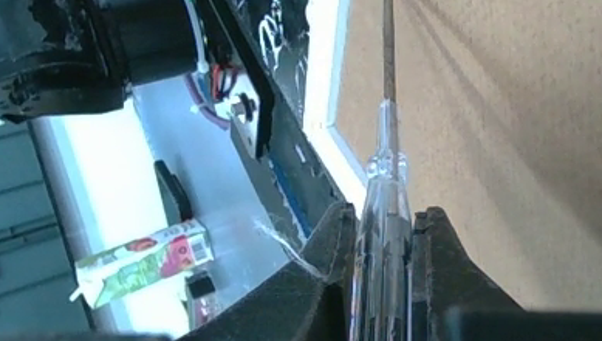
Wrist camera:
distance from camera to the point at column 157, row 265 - 79.2 cm
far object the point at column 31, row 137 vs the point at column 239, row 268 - the point at column 31, row 137
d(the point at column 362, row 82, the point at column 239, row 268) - 45.9 cm
